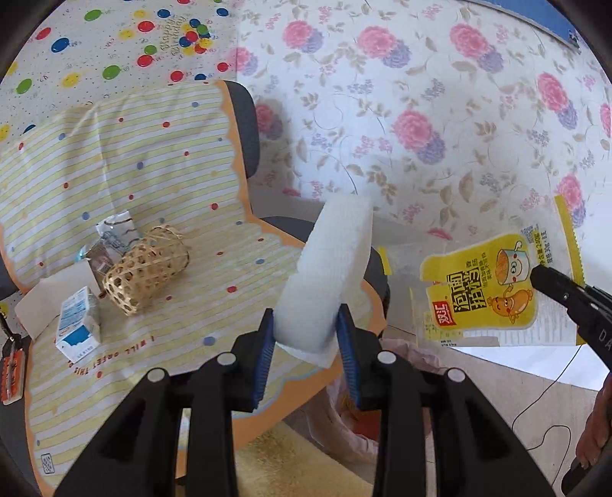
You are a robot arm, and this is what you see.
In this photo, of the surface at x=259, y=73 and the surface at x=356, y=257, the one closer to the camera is the surface at x=356, y=257.
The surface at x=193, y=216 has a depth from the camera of eighteen inches.
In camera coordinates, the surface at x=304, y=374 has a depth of nine inches.
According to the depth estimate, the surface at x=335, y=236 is five inches from the camera.
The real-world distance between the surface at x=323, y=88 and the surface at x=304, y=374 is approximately twenty-seven inches.
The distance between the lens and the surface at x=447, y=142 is eighteen inches.
